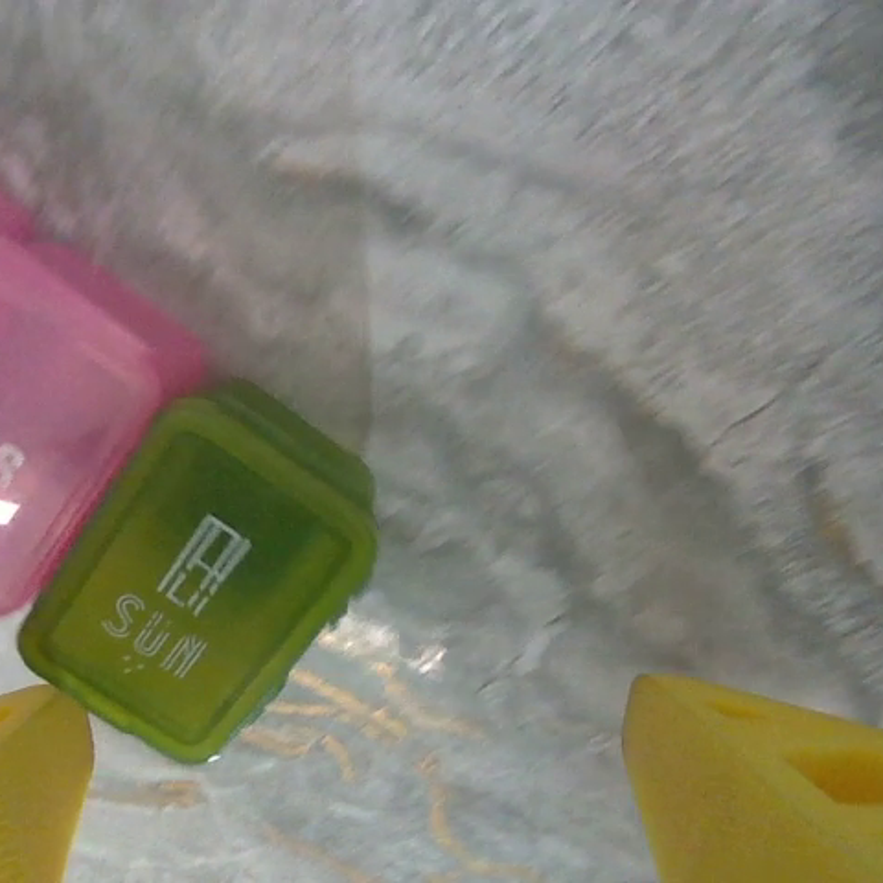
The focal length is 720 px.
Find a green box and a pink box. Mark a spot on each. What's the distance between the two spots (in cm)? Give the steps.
Green box: pixel (230, 543), depth ≈ 7.7 cm
Pink box: pixel (19, 372), depth ≈ 7.6 cm
Gap across the image ≈ 2.9 cm
Depth gap = 7.7 − 7.6 = 0.1 cm
Total distance = √(gap across the image² + depth gap²) = √(2.9² + 0.1²) = 2.9 cm
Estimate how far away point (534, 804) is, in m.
0.112
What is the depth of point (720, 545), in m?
0.098
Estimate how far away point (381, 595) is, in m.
0.105
